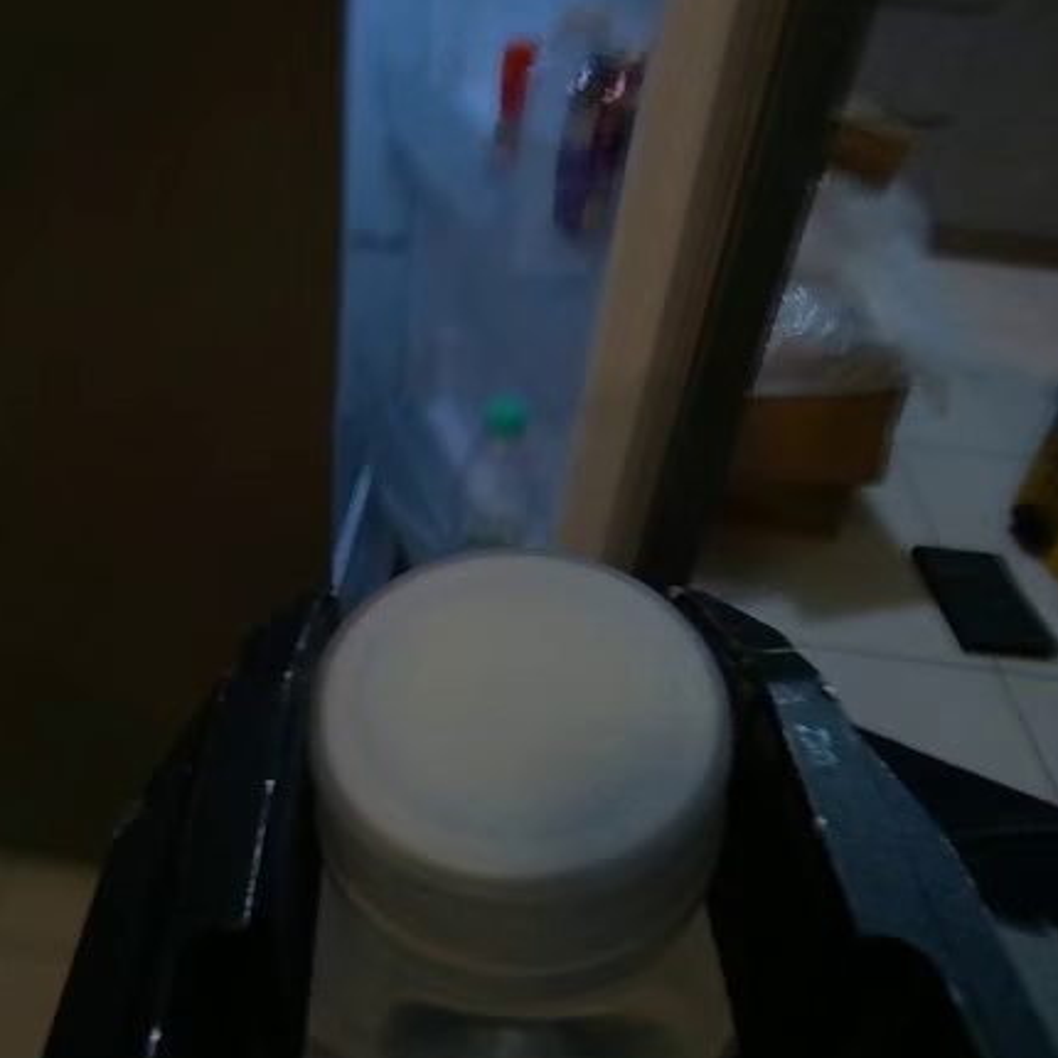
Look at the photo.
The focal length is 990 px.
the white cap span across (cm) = 3
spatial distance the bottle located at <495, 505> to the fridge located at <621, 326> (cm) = 39
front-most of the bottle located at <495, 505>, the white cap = white cap
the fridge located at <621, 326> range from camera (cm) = 56
